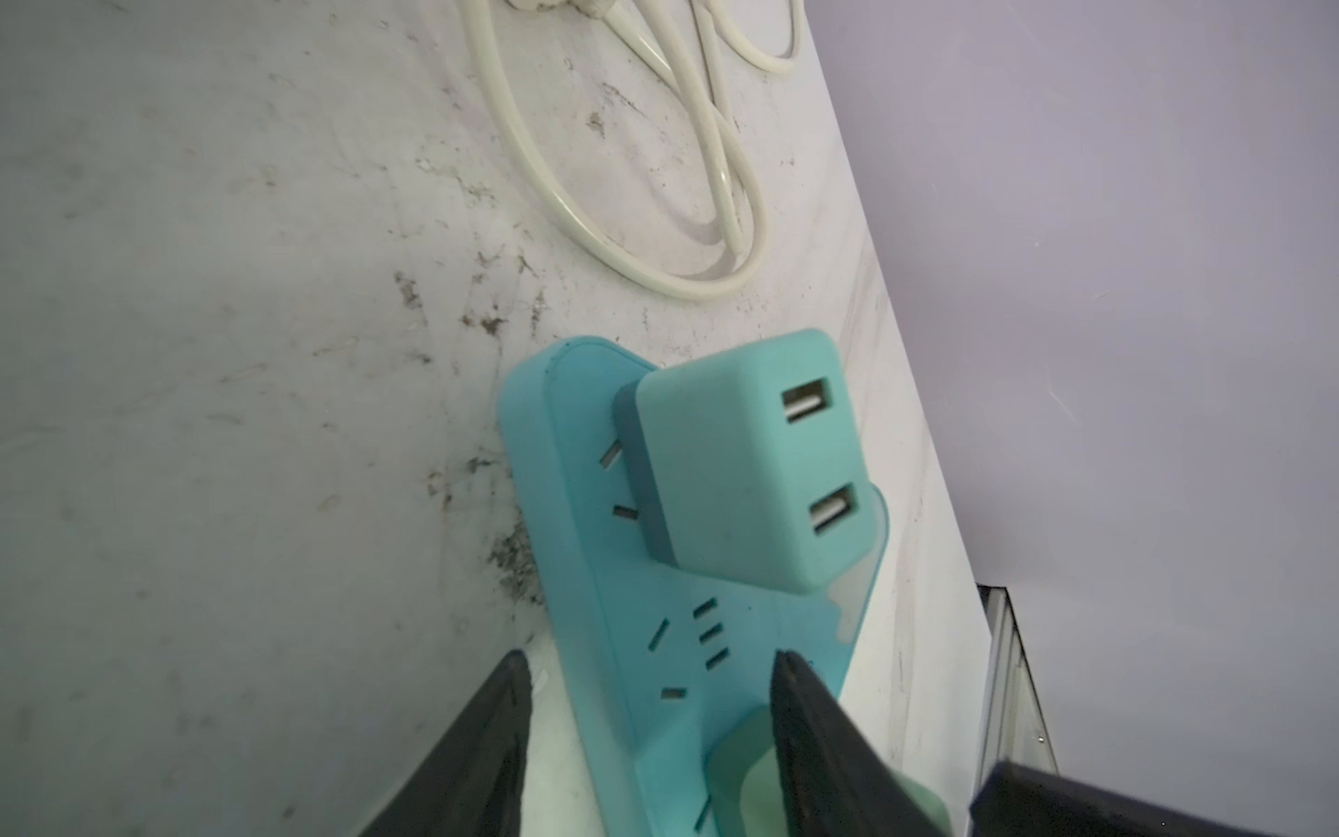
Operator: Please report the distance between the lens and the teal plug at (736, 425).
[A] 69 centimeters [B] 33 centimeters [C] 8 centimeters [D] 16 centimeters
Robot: [C] 8 centimeters
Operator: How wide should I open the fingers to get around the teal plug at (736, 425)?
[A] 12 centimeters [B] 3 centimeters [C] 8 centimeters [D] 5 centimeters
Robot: [D] 5 centimeters
